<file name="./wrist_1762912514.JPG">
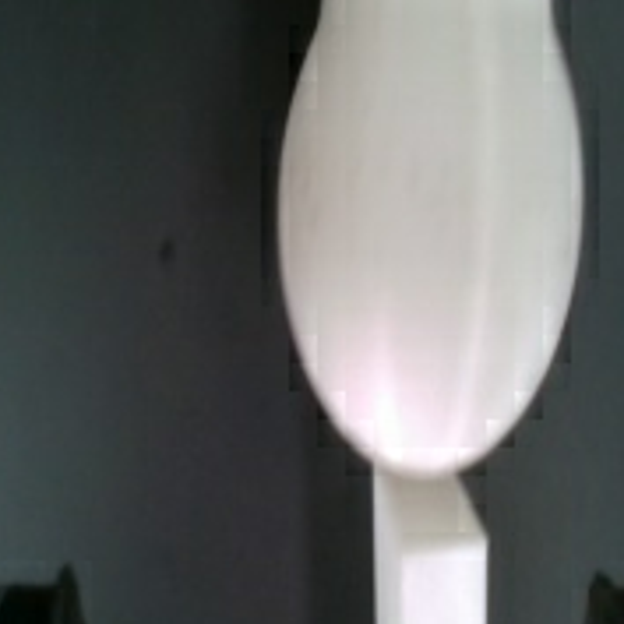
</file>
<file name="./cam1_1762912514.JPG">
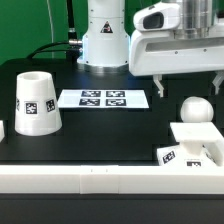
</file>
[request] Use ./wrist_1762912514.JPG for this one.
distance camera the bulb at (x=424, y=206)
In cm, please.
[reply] about 10.0 centimeters
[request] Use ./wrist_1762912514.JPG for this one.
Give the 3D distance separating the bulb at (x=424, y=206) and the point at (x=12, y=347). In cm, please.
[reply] about 11.0 centimeters
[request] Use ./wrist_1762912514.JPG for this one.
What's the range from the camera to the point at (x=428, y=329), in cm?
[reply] about 10.5 centimeters
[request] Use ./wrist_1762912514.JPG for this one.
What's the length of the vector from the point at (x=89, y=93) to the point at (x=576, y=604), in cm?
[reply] about 16.6 centimeters
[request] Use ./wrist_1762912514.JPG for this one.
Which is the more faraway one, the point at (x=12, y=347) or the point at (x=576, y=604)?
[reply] the point at (x=576, y=604)
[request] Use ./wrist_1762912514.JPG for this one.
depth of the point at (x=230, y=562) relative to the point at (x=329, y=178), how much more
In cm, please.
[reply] about 5.5 centimeters
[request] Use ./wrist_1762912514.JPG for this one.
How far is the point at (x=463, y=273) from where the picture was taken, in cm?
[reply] about 10.2 centimeters
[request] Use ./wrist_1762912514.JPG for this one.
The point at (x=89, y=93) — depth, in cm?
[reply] about 13.9 centimeters
